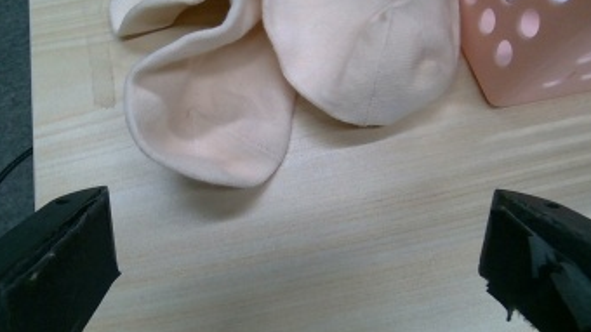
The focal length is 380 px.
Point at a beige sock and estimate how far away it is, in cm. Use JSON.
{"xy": [364, 26], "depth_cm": 15.6}
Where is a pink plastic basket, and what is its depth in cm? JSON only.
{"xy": [544, 19], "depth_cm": 12.0}
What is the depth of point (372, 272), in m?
0.141
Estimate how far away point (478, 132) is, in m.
0.157
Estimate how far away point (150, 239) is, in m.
0.146
